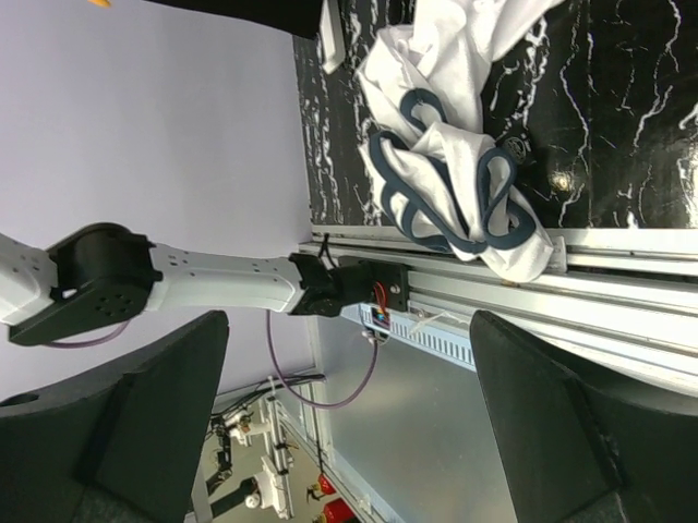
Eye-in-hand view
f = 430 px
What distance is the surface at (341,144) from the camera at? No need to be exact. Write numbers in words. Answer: Seven hundred five millimetres.
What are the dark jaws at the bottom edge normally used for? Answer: They are normally used for gripping and holding objects.
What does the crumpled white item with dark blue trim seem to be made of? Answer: It seems to be made of fabric.
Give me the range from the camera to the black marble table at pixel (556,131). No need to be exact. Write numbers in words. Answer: Three hundred sixty-seven millimetres.
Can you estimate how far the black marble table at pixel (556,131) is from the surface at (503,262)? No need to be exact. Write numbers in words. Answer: One hundred twenty-six millimetres.
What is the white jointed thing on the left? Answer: It is a robot arm.
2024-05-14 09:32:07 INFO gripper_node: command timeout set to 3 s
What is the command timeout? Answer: 3 s
